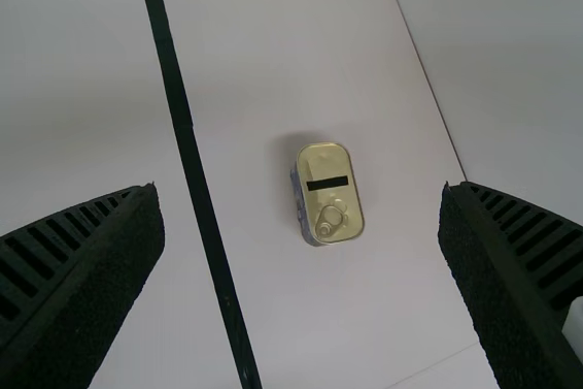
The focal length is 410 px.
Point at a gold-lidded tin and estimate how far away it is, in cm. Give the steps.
Location: (331, 218)
Edge pixels: (314, 143), (335, 241)
Apparent span = √((335 - 314)² + (241 - 143)²) = 100 px
Real span ≈ 9.9 cm
Depth = focal length · real span / apparent span = 410 · 9.9 / 100 = 40.6 cm
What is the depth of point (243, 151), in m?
0.43
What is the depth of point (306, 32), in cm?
49.9
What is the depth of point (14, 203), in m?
0.36
